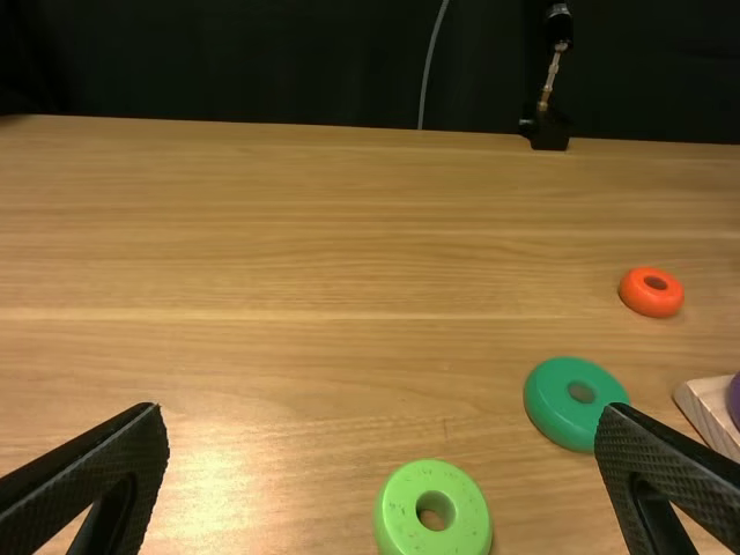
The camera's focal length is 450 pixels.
farther from camera: the spot at pixel x=319, y=352 or the spot at pixel x=212, y=167? Tell me briefly.
=> That's the spot at pixel x=212, y=167.
camera to the spot at pixel x=118, y=169 distance pls
Tell me briefly.
=> I'd estimate 457 mm.
Is the spot at pixel x=644, y=127 in excess of 500 mm from the lens?
=> yes
